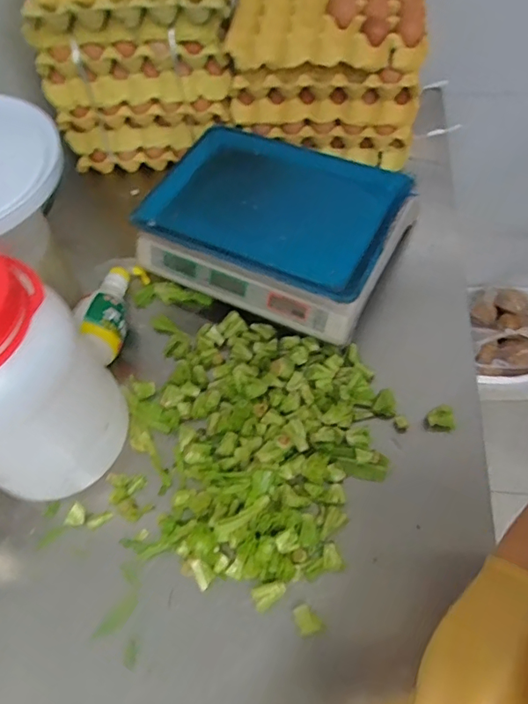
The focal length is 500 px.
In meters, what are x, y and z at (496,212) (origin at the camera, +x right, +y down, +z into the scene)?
(0.644, -0.386, 1.372)

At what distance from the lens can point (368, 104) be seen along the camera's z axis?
773 mm

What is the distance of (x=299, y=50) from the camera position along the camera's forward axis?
721 mm

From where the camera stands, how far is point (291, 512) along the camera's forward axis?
0.543m

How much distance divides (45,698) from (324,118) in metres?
0.844

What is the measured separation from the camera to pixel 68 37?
0.704 metres

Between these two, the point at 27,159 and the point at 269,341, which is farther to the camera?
the point at 269,341

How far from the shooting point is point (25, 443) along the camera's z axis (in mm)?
476

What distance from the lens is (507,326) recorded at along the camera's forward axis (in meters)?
1.378

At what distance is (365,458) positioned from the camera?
1.904ft

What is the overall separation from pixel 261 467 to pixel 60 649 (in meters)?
0.272

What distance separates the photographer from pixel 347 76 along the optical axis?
0.736 metres

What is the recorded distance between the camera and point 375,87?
0.742 metres

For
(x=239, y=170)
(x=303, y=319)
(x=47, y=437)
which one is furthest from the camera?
(x=239, y=170)

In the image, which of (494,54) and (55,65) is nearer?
(55,65)

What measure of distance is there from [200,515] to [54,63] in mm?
680

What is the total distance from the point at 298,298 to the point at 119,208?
1.645 feet

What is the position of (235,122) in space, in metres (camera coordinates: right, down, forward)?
(-0.048, -0.385, 0.834)

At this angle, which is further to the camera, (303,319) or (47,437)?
(303,319)

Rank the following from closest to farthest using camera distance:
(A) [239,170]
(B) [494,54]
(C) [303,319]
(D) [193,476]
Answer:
(D) [193,476] → (C) [303,319] → (A) [239,170] → (B) [494,54]

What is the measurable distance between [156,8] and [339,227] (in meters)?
0.377

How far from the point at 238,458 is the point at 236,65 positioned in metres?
0.578

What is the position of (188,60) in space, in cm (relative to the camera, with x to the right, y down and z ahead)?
(-11.2, -43.5, 74.0)
